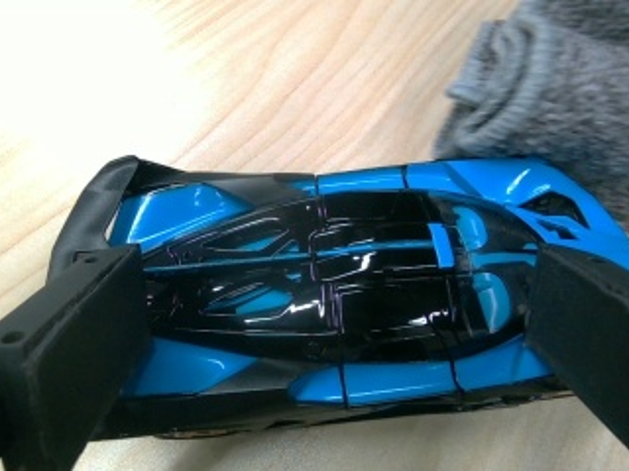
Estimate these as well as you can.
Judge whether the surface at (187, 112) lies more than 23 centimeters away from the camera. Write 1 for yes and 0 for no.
0
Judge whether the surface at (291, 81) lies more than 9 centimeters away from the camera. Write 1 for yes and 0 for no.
1
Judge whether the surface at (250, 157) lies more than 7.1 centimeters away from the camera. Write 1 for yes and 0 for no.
1
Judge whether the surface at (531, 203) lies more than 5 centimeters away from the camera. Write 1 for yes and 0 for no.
1
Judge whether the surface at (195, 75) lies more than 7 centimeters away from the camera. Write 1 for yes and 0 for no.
1
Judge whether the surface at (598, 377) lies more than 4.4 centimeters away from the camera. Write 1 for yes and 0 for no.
1
